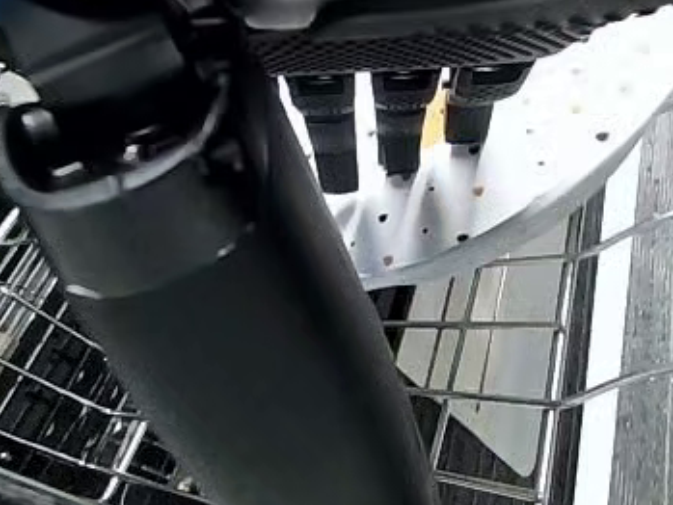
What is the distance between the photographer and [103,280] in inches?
2.49

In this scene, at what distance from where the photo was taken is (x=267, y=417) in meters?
0.08

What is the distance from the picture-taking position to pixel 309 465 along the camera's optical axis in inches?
3.39

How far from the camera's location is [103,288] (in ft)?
0.21

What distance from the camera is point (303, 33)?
6.4 centimetres

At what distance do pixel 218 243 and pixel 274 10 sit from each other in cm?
2.5

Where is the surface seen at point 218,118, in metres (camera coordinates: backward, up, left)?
(-0.058, 0.014, 0.012)

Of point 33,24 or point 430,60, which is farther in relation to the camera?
point 430,60

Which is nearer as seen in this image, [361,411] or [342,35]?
[342,35]

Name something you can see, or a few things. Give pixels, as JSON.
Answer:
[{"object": "white plate", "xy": [573, 141]}]

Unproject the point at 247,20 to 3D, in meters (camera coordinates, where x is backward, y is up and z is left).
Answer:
(-0.060, 0.025, 0.009)

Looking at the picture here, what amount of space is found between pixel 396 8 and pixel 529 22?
0.02 m

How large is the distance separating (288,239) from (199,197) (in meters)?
0.01

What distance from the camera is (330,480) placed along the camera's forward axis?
3.52 inches

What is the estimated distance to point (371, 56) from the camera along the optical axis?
8.1cm

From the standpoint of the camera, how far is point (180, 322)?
67mm

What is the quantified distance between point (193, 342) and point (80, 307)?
0.045ft
